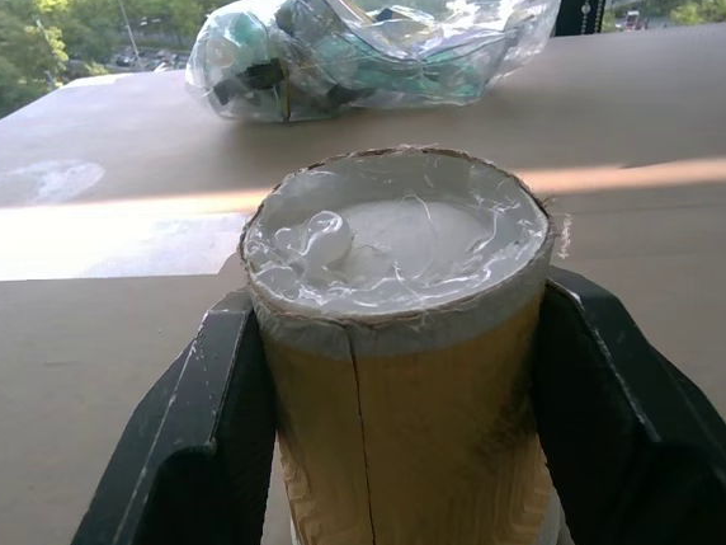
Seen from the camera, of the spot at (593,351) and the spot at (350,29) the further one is the spot at (350,29).
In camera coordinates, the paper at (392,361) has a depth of 6.8 cm.
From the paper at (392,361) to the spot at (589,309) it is 3.0 cm.
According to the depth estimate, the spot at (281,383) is 7.9 cm from the camera.
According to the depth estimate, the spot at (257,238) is 8.6 cm from the camera.
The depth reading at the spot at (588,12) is 71.8 cm.
